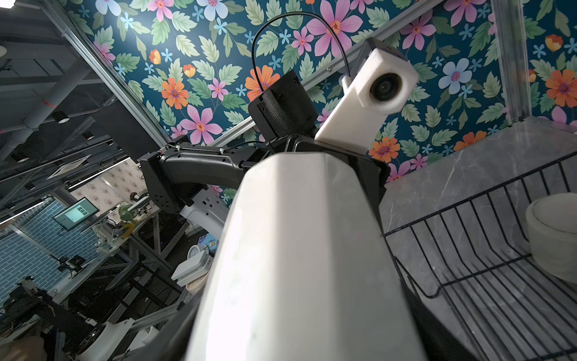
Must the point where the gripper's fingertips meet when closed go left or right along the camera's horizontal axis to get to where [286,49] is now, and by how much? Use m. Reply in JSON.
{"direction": "left", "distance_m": 0.035}

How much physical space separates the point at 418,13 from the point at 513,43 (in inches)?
9.94

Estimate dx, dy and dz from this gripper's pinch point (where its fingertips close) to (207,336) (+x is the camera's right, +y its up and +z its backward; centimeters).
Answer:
(-2.7, 0.6, 3.6)

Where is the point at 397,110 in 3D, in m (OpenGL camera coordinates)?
(0.069, 0.043, -0.142)

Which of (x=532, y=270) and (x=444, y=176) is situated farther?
(x=444, y=176)

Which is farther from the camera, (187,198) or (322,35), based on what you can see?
(322,35)

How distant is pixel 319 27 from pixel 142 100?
626 millimetres

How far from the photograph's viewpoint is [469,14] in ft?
1.680

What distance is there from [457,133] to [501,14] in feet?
0.936

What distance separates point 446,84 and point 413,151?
0.647 ft

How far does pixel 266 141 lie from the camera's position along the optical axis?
0.825 feet

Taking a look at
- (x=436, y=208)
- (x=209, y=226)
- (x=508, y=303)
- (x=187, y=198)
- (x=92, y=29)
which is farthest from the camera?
(x=92, y=29)

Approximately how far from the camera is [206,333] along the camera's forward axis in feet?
0.199

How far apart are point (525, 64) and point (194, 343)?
82.6 centimetres

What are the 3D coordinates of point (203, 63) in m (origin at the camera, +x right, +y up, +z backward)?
(-0.293, 0.325, -0.628)

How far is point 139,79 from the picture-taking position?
66.5 cm

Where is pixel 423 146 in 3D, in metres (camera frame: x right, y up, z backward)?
(0.408, 0.089, -0.660)

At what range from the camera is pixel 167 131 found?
73.5cm

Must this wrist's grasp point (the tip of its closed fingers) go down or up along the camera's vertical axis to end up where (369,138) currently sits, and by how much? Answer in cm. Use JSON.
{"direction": "up", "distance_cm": 7.8}

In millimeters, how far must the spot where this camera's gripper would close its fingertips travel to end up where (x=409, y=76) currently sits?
136

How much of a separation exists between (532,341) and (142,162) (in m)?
0.641

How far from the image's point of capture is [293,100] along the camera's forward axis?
23.1 cm

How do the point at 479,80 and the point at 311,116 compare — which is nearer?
the point at 311,116

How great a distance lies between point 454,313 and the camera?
12.98 inches

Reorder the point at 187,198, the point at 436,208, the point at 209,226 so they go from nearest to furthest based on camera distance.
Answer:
the point at 187,198 → the point at 209,226 → the point at 436,208

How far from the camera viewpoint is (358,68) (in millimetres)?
144

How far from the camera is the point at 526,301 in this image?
29.4 centimetres
